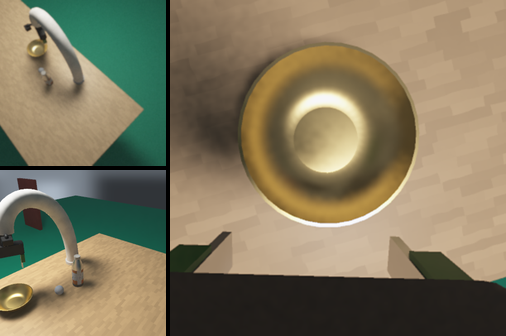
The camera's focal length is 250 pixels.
Tell me if the spot at (499, 101) is farther away than the spot at (383, 79). Yes or no? Answer: Yes.
Along the viewing direction, how far away is the bowl at (328, 134) (cm)? Tell me briefly. Answer: Maybe 27.2 cm.
Distance of the spot at (348, 178) from the lens (cm)? Tell me briefly. Answer: About 27.6 cm from the camera.
What's the as-the-crow-flies distance from the bowl at (328, 134) to the spot at (401, 13) (cm)? Tell me briefly. Answer: Around 14.8 cm.
what is distance of the spot at (401, 13) to the camera
(Unit: cm) Tell me briefly. Answer: I'd say 27.9 cm.
please estimate depth for the spot at (367, 141)
(Unit: cm) Tell me briefly. Answer: Approximately 27.8 cm.
Distance of the spot at (377, 97) relative to the spot at (367, 141) (cm)? Tell me briefly. Answer: ~4.6 cm
